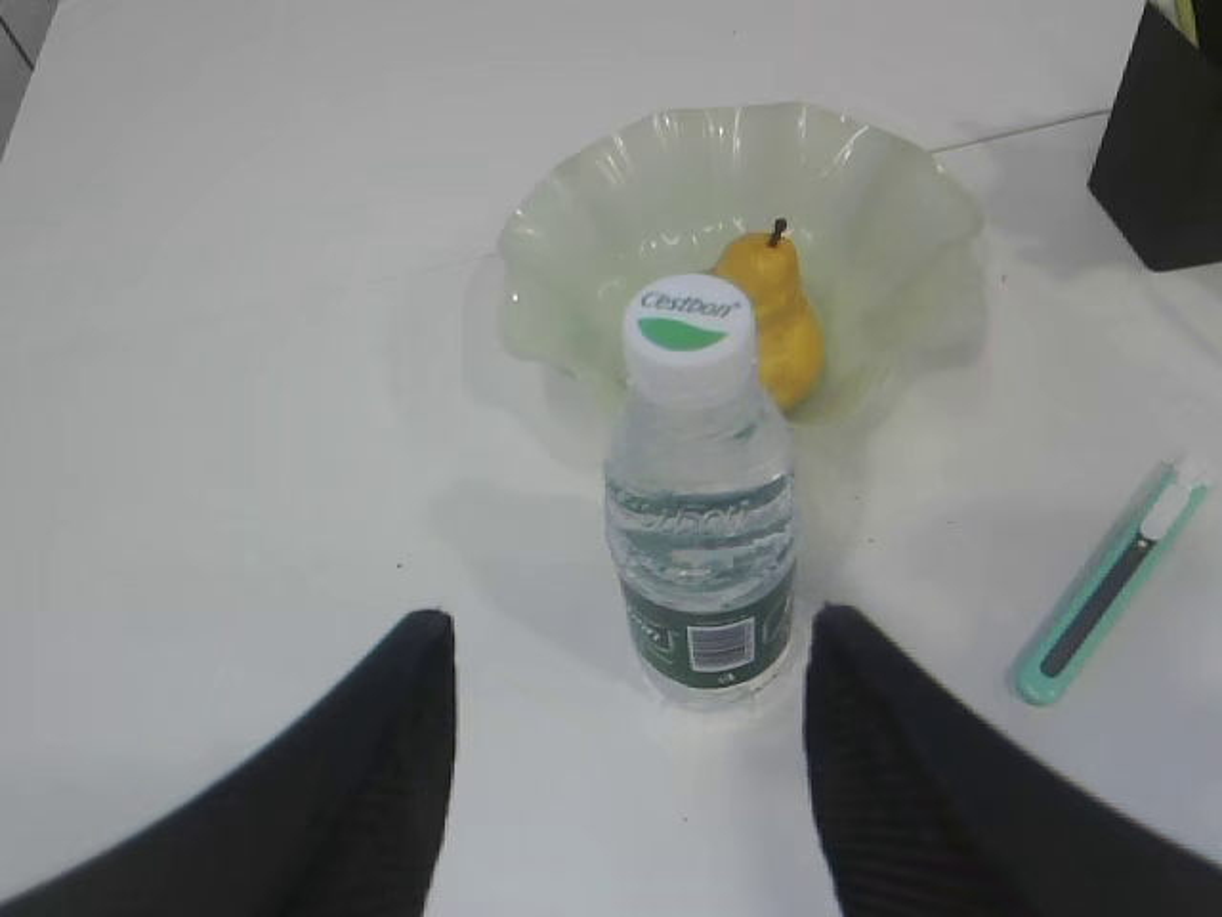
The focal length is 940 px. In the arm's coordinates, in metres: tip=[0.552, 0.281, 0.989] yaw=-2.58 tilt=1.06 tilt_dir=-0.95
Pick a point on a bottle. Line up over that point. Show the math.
Bottle: pixel (701, 516)
Going straight down, the gripper lands: below the image
Offset right in the image ≈ 0.012 m
Offset up in the image ≈ 0.090 m
Image right, in the arm's axes = (cos(yaw), sin(yaw)) = (cos(-2.58), sin(-2.58)) = (-0.846, -0.533)
Image up, in the arm's axes = (-sin(yaw), cos(yaw)) = (0.533, -0.846)
Move = offset right · image right + offset up · image up = 0.012 · (-0.846, -0.533) + 0.090 · (0.533, -0.846) = (0.038, -0.083) m
New position = tip + move = (0.552, 0.281) + (0.038, -0.083) = (0.590, 0.198) m
Distance to move = √(0.038² + (-0.083)²) = 0.091 m
Already lined up (within 0.02 m)? 0.091 ≥ 0.02, so no
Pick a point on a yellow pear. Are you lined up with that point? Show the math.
Yellow pear: pixel (757, 262)
Going straight down, the gripper lands: below the image
Offset right in the image ≈ 0.040 m
Offset up in the image ≈ 0.232 m
Image right, in the arm's axes = (cos(yaw), sin(yaw)) = (cos(-2.58), sin(-2.58)) = (-0.846, -0.533)
Image up, in the arm's axes = (-sin(yaw), cos(yaw)) = (0.533, -0.846)
Move = offset right · image right + offset up · image up = 0.040 · (-0.846, -0.533) + 0.232 · (0.533, -0.846) = (0.090, -0.218) m
New position = tip + move = (0.552, 0.281) + (0.090, -0.218) = (0.642, 0.063) m
Distance to move = √(0.090² + (-0.218)²) = 0.236 m
Lined up (within 0.02 m)? 0.236 ≥ 0.02, so no
